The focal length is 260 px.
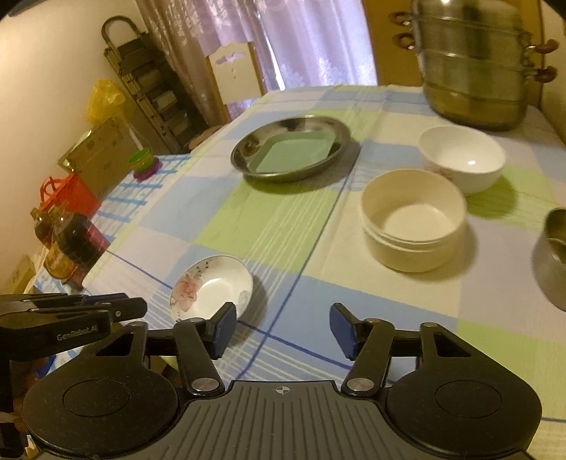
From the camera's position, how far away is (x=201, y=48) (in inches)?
61.18

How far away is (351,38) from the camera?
3.828 ft

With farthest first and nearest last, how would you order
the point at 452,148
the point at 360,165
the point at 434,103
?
the point at 434,103
the point at 360,165
the point at 452,148

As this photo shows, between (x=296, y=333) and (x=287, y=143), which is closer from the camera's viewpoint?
(x=296, y=333)

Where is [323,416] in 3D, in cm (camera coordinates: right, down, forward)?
(0.9, 3.6, 4.7)

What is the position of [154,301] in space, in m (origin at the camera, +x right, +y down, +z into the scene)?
(-0.169, 0.075, 0.321)

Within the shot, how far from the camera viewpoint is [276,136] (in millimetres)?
501

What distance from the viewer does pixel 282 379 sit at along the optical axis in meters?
0.218

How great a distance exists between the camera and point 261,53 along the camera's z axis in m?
1.419

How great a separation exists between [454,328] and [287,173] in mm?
293

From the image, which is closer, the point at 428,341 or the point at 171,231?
the point at 428,341

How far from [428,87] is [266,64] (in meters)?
1.442

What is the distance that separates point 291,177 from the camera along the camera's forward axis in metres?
0.392

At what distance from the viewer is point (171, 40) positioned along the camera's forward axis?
1590mm

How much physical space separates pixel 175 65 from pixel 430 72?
7.419ft

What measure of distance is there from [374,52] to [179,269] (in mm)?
723

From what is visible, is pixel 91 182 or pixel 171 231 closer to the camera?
pixel 171 231

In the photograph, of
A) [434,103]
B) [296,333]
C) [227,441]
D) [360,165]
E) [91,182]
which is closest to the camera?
[227,441]

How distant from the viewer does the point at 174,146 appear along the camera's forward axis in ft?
6.733

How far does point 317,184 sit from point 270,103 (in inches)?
18.15

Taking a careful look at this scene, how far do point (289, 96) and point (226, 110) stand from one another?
109.7 centimetres

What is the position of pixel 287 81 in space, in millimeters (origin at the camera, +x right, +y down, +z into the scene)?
(44, -1137, 1580)

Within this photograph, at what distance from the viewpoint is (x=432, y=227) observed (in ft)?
0.900
